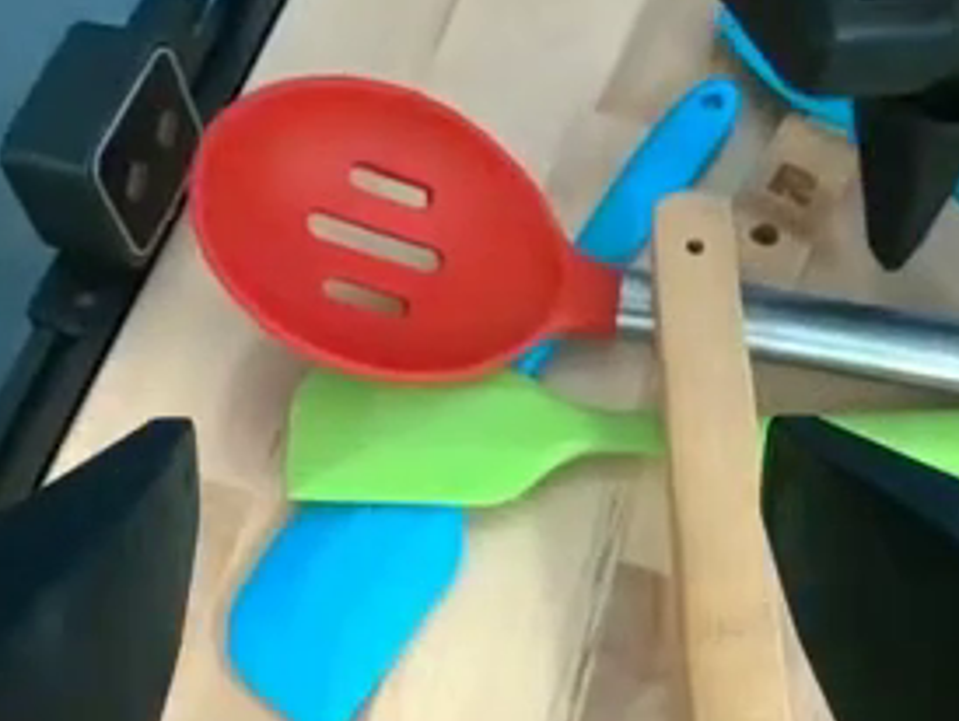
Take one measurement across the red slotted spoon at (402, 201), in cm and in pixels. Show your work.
Real size ≈ 7.1 cm
Opposite edges: (402, 85), (402, 379)
Size in the image = 379 − 85 = 294 px
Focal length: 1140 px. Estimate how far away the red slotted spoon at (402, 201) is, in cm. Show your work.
Depth = focal length × real size ÷ size in the image = 1140 × 7.1 ÷ 294 = 27.5 cm
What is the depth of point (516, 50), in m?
0.348
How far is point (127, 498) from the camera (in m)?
0.085
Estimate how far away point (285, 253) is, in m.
0.266
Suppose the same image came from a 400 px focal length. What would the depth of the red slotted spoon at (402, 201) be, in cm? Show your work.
Depth = focal length × real size ÷ size in the image = 400 × 7.1 ÷ 294 = 9.7 cm
